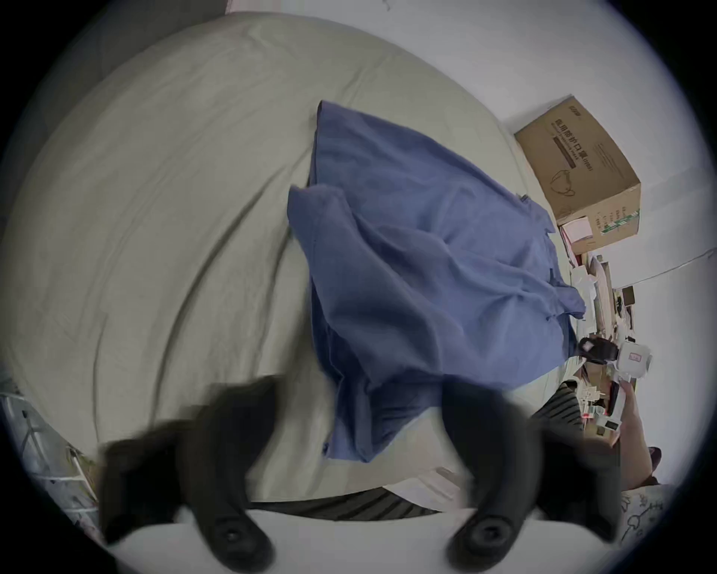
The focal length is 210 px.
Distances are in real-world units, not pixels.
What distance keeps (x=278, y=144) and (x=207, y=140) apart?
0.205 feet

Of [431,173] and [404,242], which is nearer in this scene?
[404,242]

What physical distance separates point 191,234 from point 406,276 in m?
0.154

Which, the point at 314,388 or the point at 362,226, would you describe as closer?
the point at 314,388

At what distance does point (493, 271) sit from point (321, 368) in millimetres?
208

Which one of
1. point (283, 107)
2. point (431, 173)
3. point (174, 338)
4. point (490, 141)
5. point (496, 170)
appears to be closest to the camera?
point (174, 338)

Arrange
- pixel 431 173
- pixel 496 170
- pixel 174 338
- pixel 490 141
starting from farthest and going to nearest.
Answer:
pixel 490 141 > pixel 496 170 > pixel 431 173 > pixel 174 338

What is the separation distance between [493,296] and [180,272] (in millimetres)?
277

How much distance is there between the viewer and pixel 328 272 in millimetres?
132

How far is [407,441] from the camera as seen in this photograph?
0.139 metres

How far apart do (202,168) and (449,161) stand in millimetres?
268

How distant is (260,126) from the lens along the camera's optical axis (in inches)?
5.43

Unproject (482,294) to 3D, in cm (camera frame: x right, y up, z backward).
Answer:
(12.9, -0.6, -19.7)

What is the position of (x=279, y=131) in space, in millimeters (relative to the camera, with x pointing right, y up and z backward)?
(-70, 137, -145)

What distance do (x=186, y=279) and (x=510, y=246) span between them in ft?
1.190

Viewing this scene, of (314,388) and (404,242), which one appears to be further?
(404,242)

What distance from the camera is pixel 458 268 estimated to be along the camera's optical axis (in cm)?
17.8

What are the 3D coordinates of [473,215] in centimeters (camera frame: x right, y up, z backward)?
(14.0, 8.8, -22.5)

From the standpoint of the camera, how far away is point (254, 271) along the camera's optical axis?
11.8 centimetres

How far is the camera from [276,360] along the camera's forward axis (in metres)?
0.115

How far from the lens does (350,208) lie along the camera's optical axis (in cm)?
15.6

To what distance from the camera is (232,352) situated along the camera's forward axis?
103mm

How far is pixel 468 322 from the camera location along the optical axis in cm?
19.2
